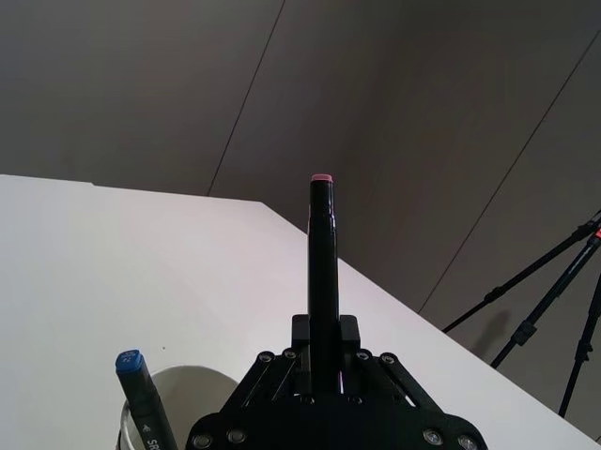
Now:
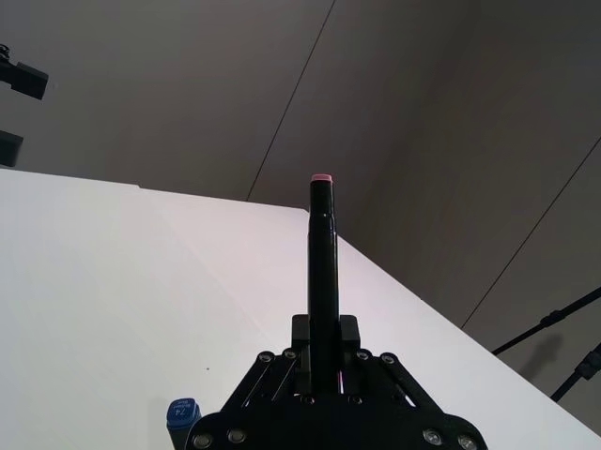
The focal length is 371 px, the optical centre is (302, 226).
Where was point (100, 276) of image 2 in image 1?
[55, 269]
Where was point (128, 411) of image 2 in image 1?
[89, 387]
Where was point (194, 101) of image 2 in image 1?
[146, 97]
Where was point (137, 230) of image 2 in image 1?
[91, 225]
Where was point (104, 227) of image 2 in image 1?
[57, 223]
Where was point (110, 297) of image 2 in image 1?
[67, 288]
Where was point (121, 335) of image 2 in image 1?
[80, 321]
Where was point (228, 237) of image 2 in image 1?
[184, 230]
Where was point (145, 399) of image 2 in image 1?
[105, 377]
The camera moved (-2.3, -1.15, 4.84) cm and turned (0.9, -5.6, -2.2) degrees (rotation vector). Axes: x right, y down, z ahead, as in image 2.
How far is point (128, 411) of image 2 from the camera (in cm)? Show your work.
Same point in image 1: (89, 387)
Lens distortion: small
Without the rotation = (89, 387) rotated by (-0.9, 5.6, 2.2) degrees = (128, 378)
Shift in y = 378 − 411 = -33 px
Pixels from centre = 378 − 226 = 152 px
Depth = (focal length × move down − pixels from centre × move ahead) ÷ shift = (371 × (-1.15) − 152 × 4.84) ÷ (-33) = (-426.65 − 735.68) ÷ (-33) = -1162.33 ÷ (-33) = 35.2 cm
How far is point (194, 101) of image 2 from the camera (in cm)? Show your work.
Same point in image 1: (146, 97)
Lens distortion: small
Without the rotation = (146, 97) rotated by (-0.9, 5.6, 2.2) degrees = (192, 103)
Shift in x = 192 − 194 = -2 px, too small to triangulate
Depth ≈ 143.8 cm
